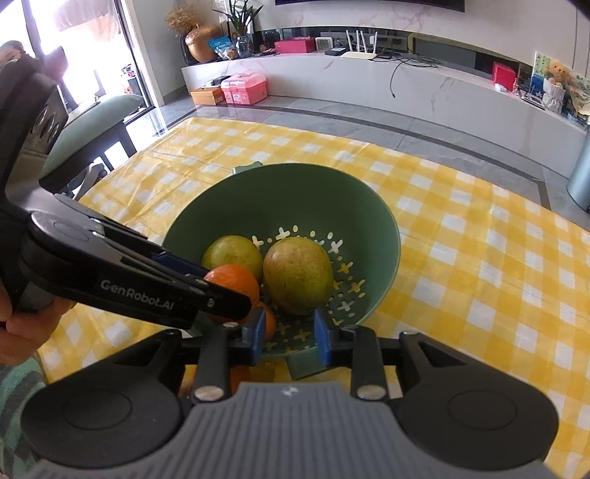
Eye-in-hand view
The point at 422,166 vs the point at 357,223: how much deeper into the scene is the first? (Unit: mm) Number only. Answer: 120
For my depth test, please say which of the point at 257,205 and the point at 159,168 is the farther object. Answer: point at 159,168
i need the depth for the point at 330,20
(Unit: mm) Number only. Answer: 1326
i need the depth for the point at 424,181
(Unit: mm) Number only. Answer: 353
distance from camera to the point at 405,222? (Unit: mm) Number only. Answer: 309
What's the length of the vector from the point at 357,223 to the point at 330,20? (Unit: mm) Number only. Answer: 1822
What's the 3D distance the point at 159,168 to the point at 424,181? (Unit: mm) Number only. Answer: 467
